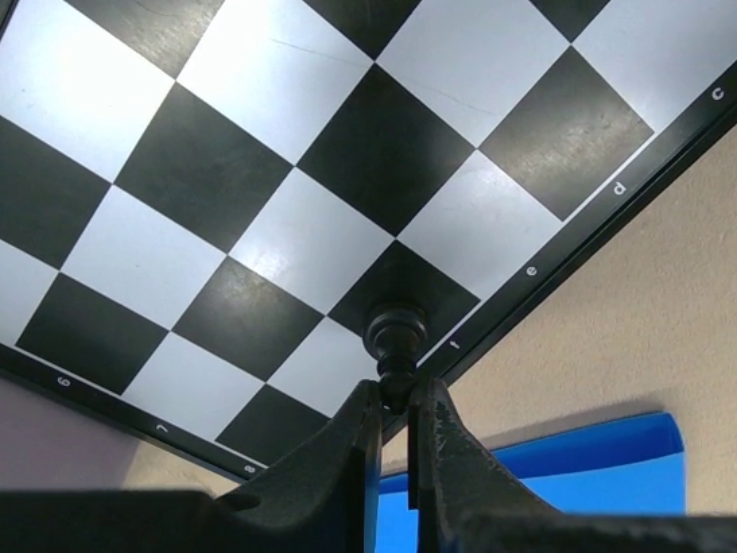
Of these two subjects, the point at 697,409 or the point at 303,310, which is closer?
the point at 303,310

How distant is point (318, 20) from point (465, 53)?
33mm

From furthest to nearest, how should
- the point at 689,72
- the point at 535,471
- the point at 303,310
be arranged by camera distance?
the point at 535,471, the point at 303,310, the point at 689,72

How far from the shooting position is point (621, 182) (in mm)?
143

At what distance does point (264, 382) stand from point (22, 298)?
6.8 cm

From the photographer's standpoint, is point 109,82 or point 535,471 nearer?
point 109,82

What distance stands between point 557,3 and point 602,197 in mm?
49

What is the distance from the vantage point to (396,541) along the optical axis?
0.228 m

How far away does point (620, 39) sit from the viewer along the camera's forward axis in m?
0.126

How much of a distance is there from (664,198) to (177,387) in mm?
157

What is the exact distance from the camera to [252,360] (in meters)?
0.176

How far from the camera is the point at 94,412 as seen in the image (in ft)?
0.617

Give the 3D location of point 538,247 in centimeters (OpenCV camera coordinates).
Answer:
(4.6, -0.8, 15.4)

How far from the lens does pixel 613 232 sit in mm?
151

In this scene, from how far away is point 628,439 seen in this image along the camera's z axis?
198mm

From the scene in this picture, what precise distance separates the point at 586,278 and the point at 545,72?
0.238ft

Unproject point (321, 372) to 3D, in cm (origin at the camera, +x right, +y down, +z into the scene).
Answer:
(-1.4, 2.9, 17.7)

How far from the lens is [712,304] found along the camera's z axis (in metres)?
0.180

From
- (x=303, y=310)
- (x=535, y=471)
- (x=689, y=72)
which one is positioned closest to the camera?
(x=689, y=72)

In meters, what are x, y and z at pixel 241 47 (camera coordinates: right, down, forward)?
(-0.027, -0.049, 0.131)

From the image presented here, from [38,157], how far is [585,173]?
13.2 cm

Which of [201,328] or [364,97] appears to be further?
[201,328]

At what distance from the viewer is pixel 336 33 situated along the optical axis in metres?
0.128
